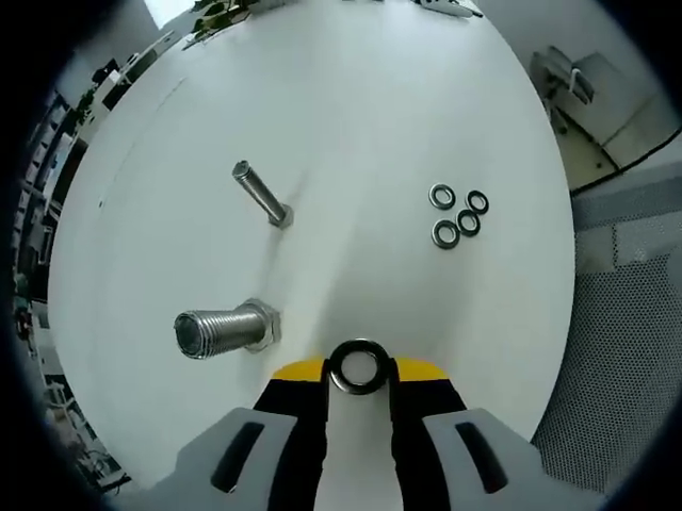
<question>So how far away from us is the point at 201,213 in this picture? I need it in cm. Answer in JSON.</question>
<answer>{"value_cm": 14.4}</answer>
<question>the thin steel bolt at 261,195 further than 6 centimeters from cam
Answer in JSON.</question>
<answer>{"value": true}</answer>
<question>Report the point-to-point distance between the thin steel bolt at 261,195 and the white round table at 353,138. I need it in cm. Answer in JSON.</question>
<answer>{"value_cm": 9.0}</answer>
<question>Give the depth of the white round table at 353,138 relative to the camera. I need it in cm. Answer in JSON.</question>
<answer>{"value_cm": 15.4}</answer>
